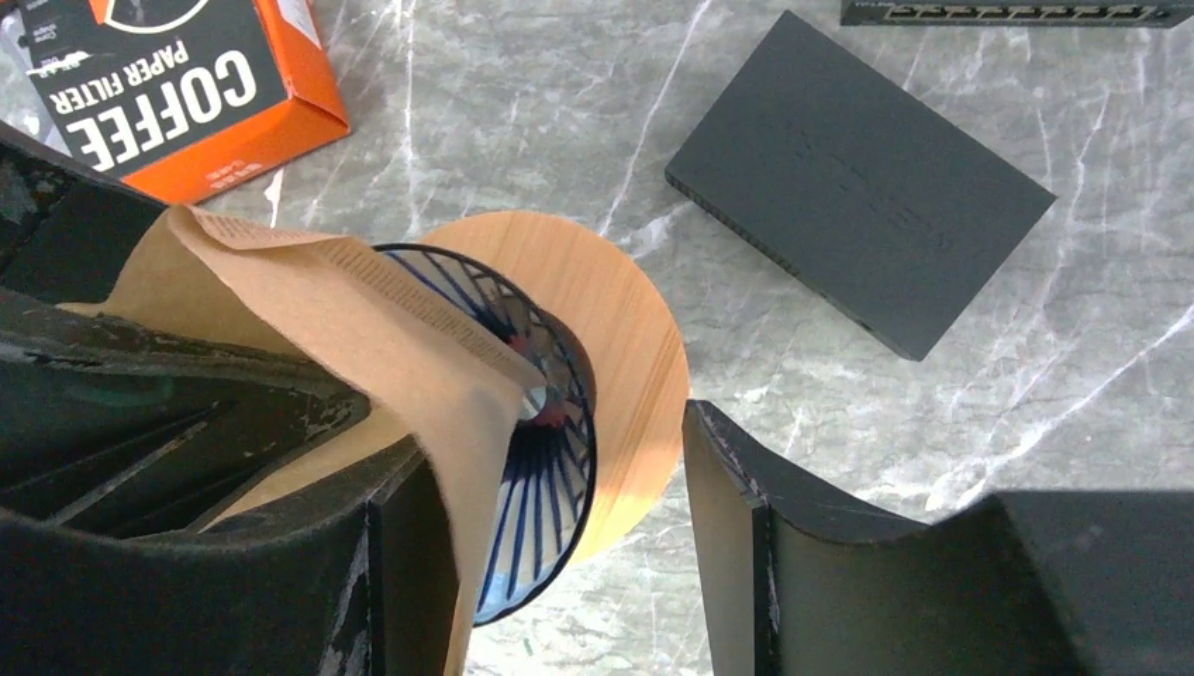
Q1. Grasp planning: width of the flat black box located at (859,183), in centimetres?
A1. Close to 10.2 centimetres.

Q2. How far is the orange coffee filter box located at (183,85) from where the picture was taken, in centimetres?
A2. Depth: 31.7 centimetres.

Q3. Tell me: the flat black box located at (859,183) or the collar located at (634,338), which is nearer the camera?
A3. Closer: the collar

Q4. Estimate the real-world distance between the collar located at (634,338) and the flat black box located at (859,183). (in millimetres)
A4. Estimated: 171 millimetres.

